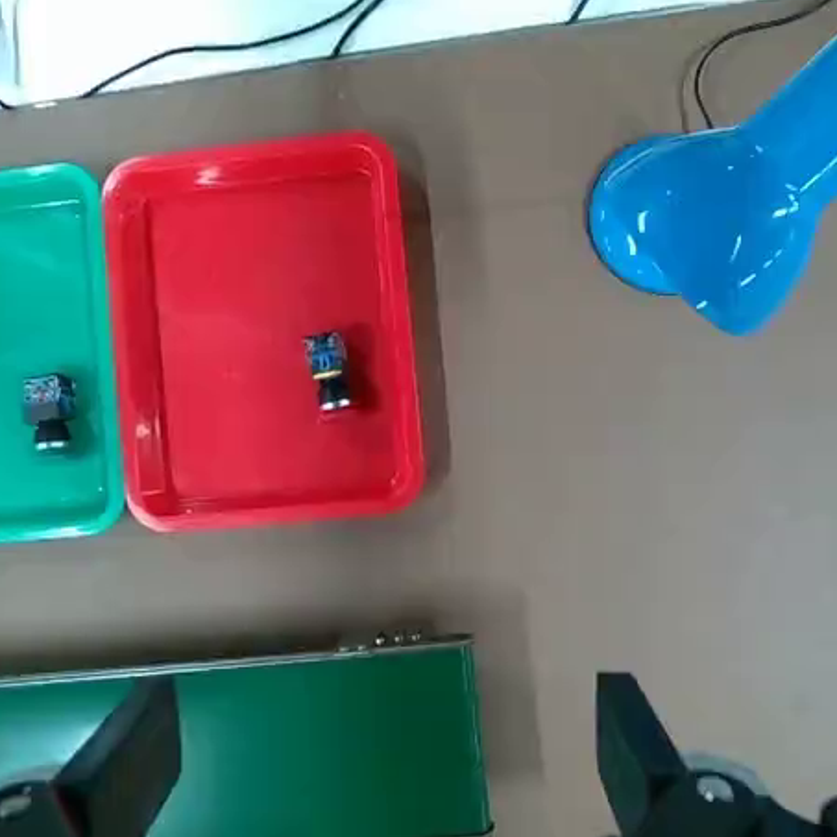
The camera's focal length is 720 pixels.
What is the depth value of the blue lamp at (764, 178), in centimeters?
31.9
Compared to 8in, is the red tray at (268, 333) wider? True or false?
true
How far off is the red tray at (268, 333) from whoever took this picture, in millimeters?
650
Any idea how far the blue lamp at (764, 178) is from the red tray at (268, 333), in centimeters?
44.6
